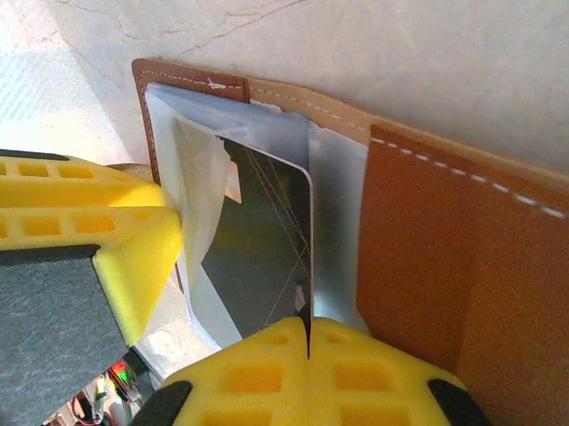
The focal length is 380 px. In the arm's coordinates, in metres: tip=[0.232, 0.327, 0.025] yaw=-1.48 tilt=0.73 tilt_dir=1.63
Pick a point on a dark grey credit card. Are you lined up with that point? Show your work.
Dark grey credit card: at (256, 262)
Going straight down, the gripper lands at: (332, 317)
Offset right in the image ≈ -0.020 m
Offset up in the image ≈ 0.013 m
Image right, in the arm's axes = (cos(yaw), sin(yaw)) = (cos(-1.48), sin(-1.48)) = (0.091, -0.996)
Image up, in the arm's axes = (-sin(yaw), cos(yaw)) = (0.996, 0.091)
Move = offset right * image right + offset up * image up = -0.020 * (0.091, -0.996) + 0.013 * (0.996, 0.091) = (0.011, 0.021) m
Target = tip + move = (0.232, 0.327) + (0.011, 0.021) = (0.243, 0.348) m
Distance to move = sqrt(0.011^2 + 0.021^2) = 0.024 m
Lined up (within 0.02 m)? 0.024 >= 0.02, so no
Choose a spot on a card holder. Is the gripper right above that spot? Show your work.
Card holder: at (486, 257)
Going straight down, the gripper lands at: (332, 317)
Offset right in the image ≈ 0.035 m
Offset up in the image ≈ 0.038 m
Image right, in the arm's axes = (cos(yaw), sin(yaw)) = (cos(-1.48), sin(-1.48)) = (0.091, -0.996)
Image up, in the arm's axes = (-sin(yaw), cos(yaw)) = (0.996, 0.091)
Move = offset right * image right + offset up * image up = 0.035 * (0.091, -0.996) + 0.038 * (0.996, 0.091) = (0.041, -0.031) m
Target = tip + move = (0.232, 0.327) + (0.041, -0.031) = (0.273, 0.296) m
Distance to move = sqrt(0.041^2 + (-0.031)^2) = 0.051 m
Lined up (within 0.02 m)? 0.051 >= 0.02, so no
